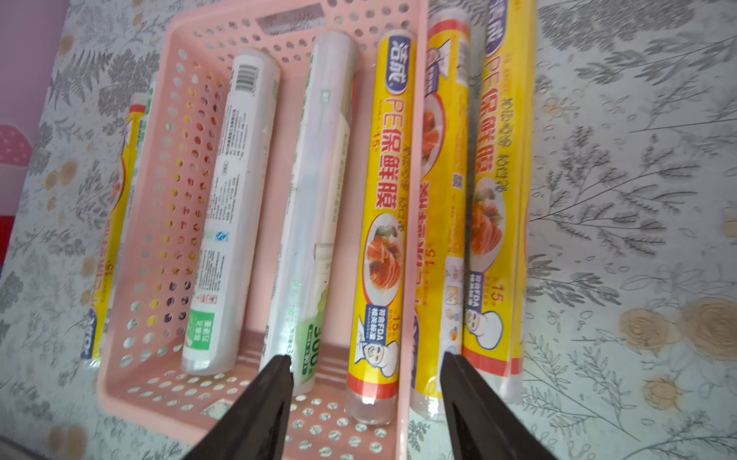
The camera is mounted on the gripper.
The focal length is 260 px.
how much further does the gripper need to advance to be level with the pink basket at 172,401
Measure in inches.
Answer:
Something like 2.6in.
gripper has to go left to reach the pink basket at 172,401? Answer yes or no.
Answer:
yes
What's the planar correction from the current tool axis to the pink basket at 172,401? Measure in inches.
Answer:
Go 6.2in left and 5.0in down.
